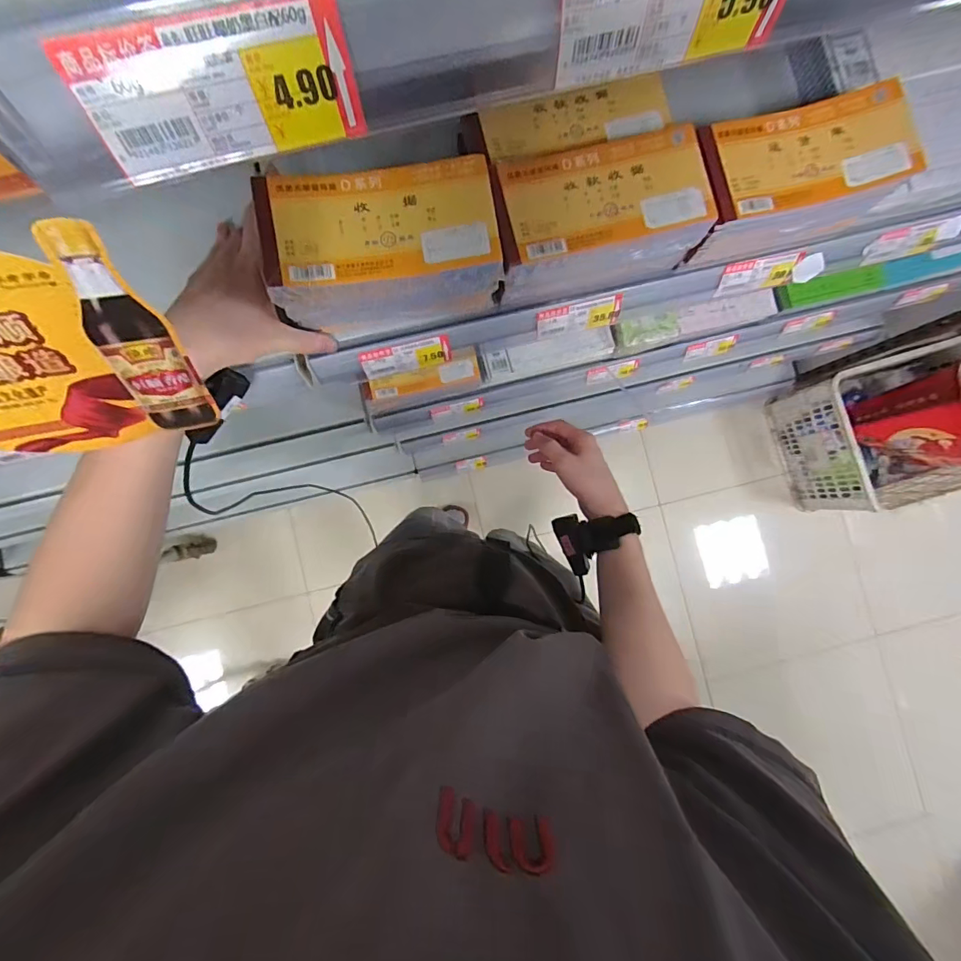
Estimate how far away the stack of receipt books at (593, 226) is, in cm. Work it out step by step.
Edge pixels: (510, 233), (713, 190)
Real size: about 18.4 cm
Apparent size = sqrt((713 - 510)^2 + (233 - 190)^2) = 208 px
Focal length: about 450 px
Distance from the camera = focal length * real size / apparent size = 450 * 18.4 / 208 = 39.8 cm
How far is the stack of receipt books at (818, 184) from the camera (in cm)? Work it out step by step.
Edge pixels: (681, 264), (901, 84)
Real size: about 25.6 cm
Apparent size = sqrt((901 - 681)^2 + (264 - 84)^2) = 284 px
Distance from the camera = focal length * real size / apparent size = 450 * 25.6 / 284 = 40.6 cm
